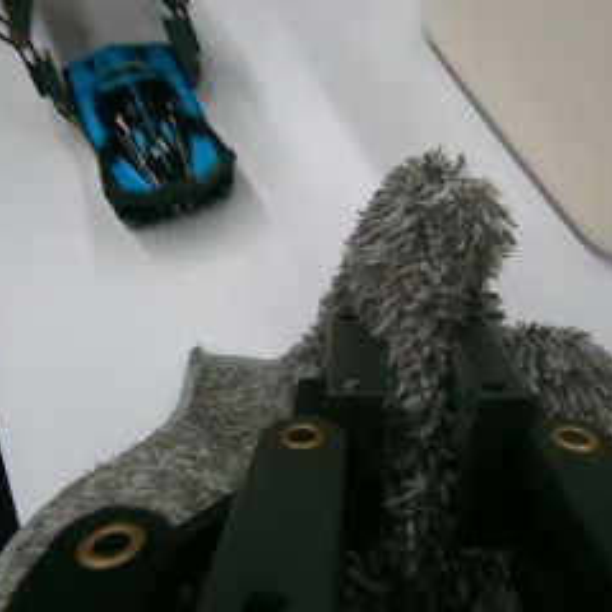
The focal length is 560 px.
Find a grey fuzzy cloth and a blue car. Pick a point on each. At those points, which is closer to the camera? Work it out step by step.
Grey fuzzy cloth: pixel (429, 246), depth ~ 9.7 cm
Blue car: pixel (167, 159), depth ~ 28.8 cm
Depths: 9.7 < 28.8
Closer: grey fuzzy cloth
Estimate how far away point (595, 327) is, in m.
0.283
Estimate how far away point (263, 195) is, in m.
0.316
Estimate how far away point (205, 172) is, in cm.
28.4
